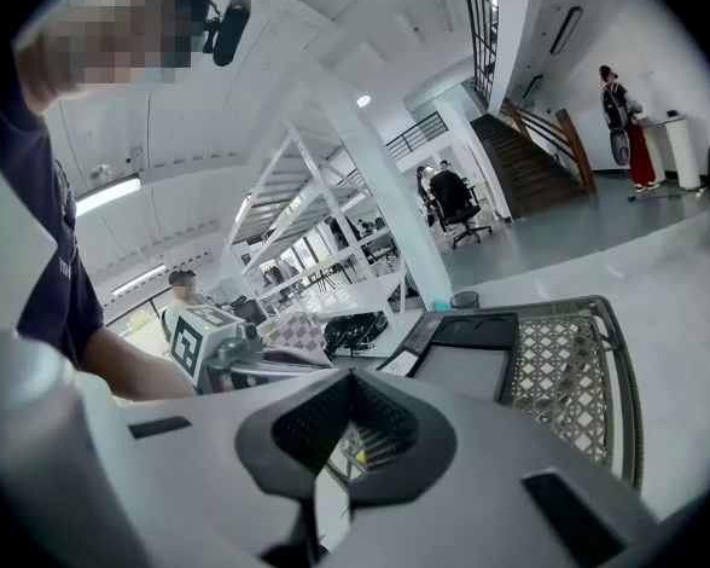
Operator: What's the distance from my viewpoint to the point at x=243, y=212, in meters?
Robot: 1.606 m
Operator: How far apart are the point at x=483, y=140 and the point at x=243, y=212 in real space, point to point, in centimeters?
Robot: 332.2 cm
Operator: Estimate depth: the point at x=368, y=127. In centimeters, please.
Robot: 116.3 cm
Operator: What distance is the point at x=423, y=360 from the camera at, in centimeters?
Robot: 41.3 cm
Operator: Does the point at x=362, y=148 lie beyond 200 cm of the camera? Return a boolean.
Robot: false
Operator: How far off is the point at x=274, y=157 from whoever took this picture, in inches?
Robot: 42.8 in
